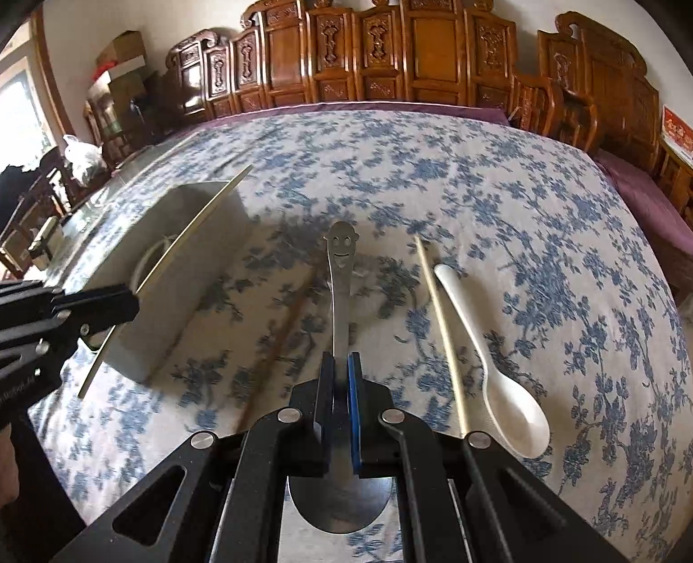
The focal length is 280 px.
Of the spot at (174,304) and the spot at (294,448), which sits deeper in the scene?
spot at (174,304)
depth from camera for the spot at (232,242)
In centimetres, please. No need to be exact. Number only.
25
please estimate depth for the spot at (395,519)
In centimetres, please. No need to be exact. Number only.
11
Which is the closer of the two, the spot at (417,212) or the spot at (557,356)?
spot at (557,356)
Range to the spot at (372,212), in centimetres? No need to be exact. Number only.
28
In the actual world, the spot at (557,356) is how far from the spot at (294,448), in centimetres? No need to be exact. Number only.
19
How far does the spot at (232,242) sit from the spot at (395,519), in centimetres? No need to be exact. Number only.
26
